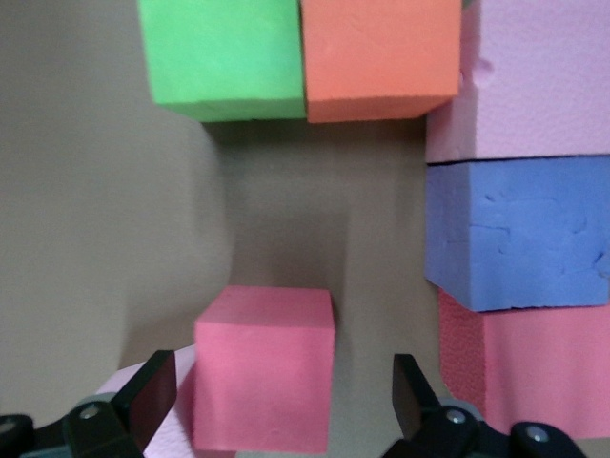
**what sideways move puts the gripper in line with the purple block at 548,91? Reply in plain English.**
Around 4.0 in to the right.

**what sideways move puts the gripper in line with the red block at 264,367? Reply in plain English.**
Around 0.3 in to the left.

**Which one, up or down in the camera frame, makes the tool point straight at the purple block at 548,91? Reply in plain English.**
In the picture, up.

